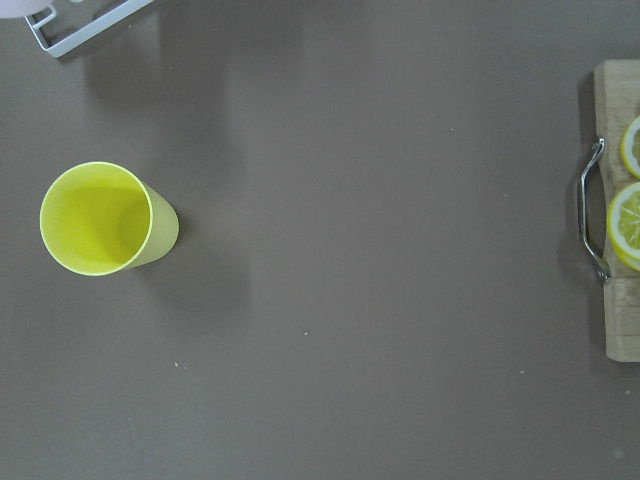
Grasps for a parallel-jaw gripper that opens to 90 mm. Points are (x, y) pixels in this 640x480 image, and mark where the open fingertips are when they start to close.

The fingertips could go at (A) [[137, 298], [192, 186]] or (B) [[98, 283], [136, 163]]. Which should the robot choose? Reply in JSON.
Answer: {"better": "B", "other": "slips"}

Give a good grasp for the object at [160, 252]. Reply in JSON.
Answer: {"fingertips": [[101, 285], [131, 162]]}

